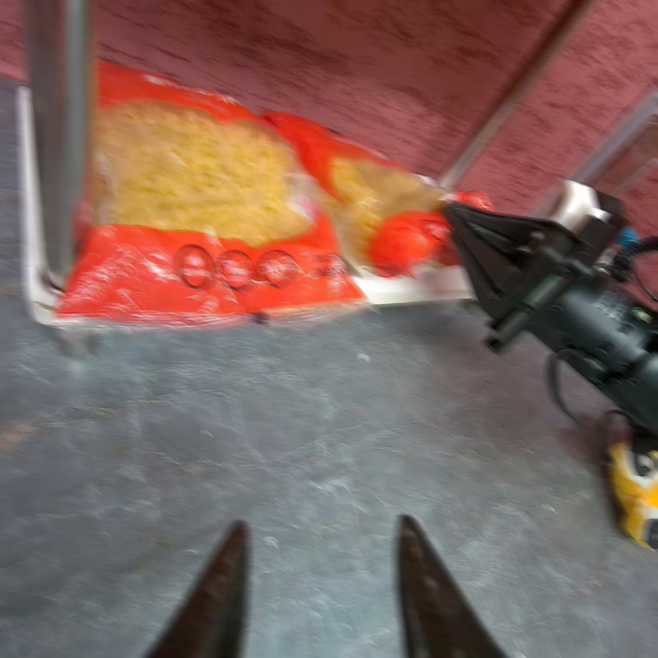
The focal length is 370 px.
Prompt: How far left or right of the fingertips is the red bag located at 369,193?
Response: Right: 0.041 m

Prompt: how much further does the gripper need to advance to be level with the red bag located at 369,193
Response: Roughly 0.250 m

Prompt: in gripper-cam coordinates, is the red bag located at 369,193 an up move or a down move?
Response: Up

